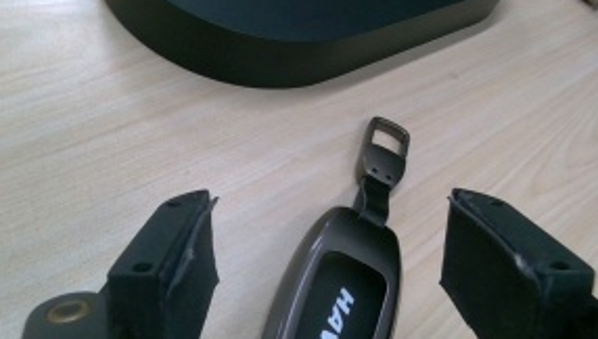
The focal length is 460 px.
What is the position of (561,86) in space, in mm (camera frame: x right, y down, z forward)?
(172, -54, 305)

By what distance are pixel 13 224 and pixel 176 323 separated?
10.4 cm

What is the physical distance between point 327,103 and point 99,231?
12.1 centimetres

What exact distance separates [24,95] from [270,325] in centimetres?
12.8

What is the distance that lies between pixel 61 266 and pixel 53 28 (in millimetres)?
110

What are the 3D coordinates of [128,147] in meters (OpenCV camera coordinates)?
(-0.066, -0.008, 0.175)

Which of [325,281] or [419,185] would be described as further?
[419,185]

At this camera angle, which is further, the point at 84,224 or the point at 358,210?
the point at 358,210

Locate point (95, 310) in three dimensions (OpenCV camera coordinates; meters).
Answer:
(-0.031, 0.021, 0.066)

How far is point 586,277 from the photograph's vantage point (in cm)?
7.0

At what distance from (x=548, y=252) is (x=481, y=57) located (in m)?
0.245

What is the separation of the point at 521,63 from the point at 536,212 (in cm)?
12.1

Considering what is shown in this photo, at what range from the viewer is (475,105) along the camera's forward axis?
10.36 inches

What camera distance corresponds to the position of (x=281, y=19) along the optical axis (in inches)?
9.79

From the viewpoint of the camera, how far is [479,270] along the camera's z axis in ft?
0.284

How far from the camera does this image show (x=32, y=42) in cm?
18.8

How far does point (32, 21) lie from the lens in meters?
0.193

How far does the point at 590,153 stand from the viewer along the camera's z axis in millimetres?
273

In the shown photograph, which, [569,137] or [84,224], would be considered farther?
[569,137]

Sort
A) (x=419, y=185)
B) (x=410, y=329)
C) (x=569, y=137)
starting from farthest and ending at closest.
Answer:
(x=569, y=137) > (x=419, y=185) > (x=410, y=329)

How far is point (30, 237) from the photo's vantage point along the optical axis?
0.476 ft

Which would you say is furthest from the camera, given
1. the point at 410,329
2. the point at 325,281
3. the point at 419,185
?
the point at 419,185

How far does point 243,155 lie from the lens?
191mm
